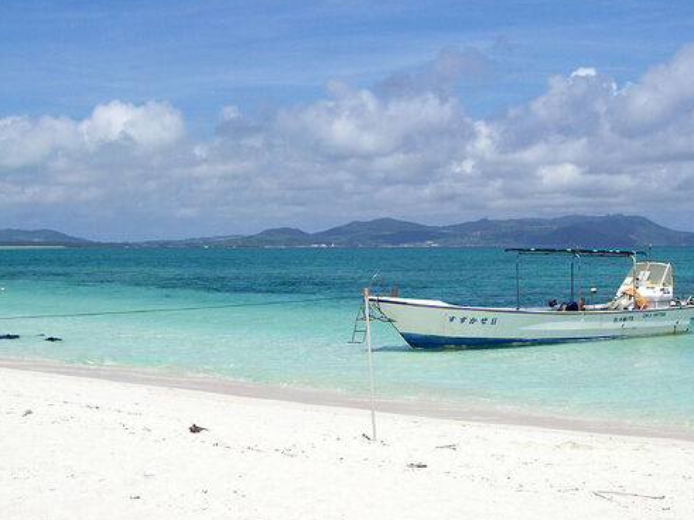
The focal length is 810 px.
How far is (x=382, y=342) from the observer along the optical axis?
25.4 meters

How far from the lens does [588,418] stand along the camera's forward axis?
46.4 ft

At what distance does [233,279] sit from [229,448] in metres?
55.7

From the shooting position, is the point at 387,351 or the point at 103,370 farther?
the point at 387,351

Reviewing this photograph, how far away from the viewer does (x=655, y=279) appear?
28.0 m

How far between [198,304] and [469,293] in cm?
1623

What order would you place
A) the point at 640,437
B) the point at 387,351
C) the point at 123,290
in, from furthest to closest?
1. the point at 123,290
2. the point at 387,351
3. the point at 640,437

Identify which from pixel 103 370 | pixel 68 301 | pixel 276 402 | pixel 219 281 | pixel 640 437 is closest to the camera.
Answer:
pixel 640 437

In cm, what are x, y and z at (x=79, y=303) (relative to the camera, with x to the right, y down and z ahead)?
(-1356, 219, 4082)

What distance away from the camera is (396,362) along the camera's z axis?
820 inches

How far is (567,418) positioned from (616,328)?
12197mm

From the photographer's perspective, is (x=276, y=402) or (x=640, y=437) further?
(x=276, y=402)

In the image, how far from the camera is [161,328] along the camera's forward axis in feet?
93.8

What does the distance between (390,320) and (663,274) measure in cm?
1106

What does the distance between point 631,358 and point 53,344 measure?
16576 millimetres

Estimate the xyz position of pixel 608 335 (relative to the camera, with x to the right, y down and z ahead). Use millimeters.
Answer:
(8028, 2318, 25273)

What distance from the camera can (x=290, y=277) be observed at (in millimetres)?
67016

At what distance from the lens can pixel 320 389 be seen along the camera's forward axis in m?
17.1

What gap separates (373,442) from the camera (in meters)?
10.4

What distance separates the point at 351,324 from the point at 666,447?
19.4 m

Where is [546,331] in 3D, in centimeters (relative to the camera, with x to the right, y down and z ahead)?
(583, 208, 2401)

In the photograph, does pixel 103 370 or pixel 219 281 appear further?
pixel 219 281

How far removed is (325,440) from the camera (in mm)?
10411
